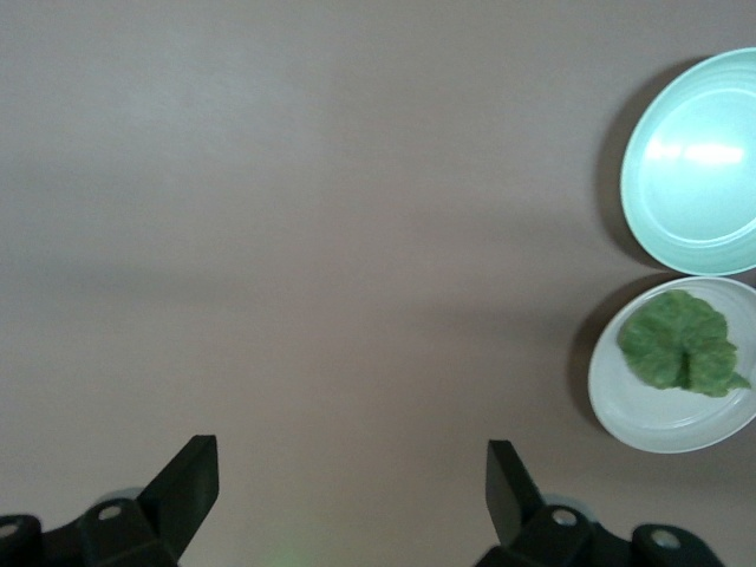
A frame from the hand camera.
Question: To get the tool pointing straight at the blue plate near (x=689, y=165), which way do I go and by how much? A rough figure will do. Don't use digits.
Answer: Right by thirty centimetres, then up by fifteen centimetres

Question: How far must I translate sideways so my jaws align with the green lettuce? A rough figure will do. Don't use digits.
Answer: Right by thirty-one centimetres

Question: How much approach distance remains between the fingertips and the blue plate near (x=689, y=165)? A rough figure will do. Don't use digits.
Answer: Twenty-seven centimetres

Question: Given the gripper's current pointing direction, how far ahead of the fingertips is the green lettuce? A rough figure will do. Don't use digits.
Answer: Thirty centimetres

